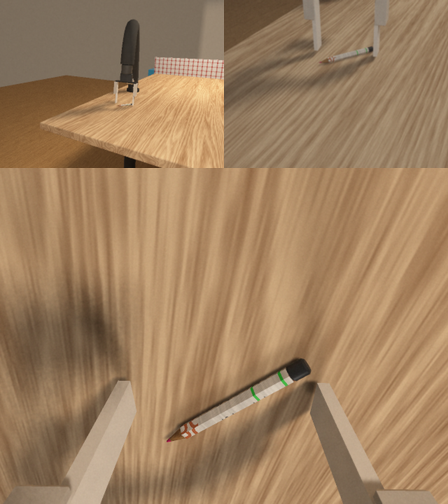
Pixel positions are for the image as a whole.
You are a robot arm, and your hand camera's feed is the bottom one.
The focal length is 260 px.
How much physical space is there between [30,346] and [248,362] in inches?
4.16

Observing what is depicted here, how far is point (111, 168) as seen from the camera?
88 mm

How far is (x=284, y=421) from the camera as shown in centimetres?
14.6

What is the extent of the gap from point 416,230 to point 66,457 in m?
0.22

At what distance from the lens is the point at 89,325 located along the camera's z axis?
119mm

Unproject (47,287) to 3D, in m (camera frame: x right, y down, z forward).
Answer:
(-0.075, -0.021, 0.111)

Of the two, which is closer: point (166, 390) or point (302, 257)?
point (302, 257)

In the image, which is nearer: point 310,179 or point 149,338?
point 310,179

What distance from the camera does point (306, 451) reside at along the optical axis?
15.8 centimetres

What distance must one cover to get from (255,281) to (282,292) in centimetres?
1.2

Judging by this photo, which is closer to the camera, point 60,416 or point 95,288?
point 95,288

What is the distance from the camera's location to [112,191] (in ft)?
0.30

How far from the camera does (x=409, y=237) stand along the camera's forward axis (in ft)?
0.31

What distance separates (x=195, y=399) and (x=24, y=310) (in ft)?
0.29

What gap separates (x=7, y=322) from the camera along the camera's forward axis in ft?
0.40

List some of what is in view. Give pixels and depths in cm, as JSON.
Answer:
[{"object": "pencil", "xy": [244, 399], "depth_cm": 12.9}]

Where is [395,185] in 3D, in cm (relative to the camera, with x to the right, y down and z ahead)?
(5.7, -5.0, 8.7)

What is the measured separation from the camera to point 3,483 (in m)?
0.19
